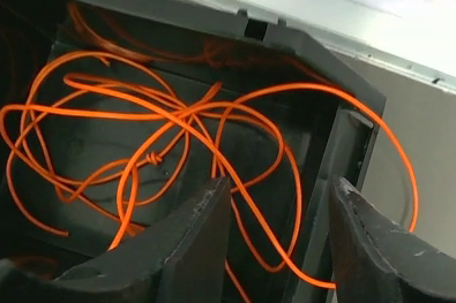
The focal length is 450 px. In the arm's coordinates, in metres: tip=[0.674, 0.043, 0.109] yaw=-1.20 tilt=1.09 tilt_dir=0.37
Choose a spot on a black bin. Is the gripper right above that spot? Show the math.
Black bin: pixel (354, 154)
Spot straight below the gripper: (277, 202)
Error right in the picture ~ 0.033 m
Error up in the picture ~ 0.017 m
Picture right, in the arm's axes = (cos(yaw), sin(yaw)) = (cos(-1.20), sin(-1.20)) = (0.362, -0.932)
Picture up, in the arm's axes = (-sin(yaw), cos(yaw)) = (0.932, 0.362)
Move = error right * picture right + error up * picture up = 0.033 * (0.362, -0.932) + 0.017 * (0.932, 0.362) = (0.028, -0.025) m
Goal = tip + move = (0.674, 0.043) + (0.028, -0.025) = (0.702, 0.018) m
Distance to move = sqrt(0.028**2 + (-0.025)**2) = 0.038 m
Lined up (within 0.02 m)? 0.038 >= 0.02, so no
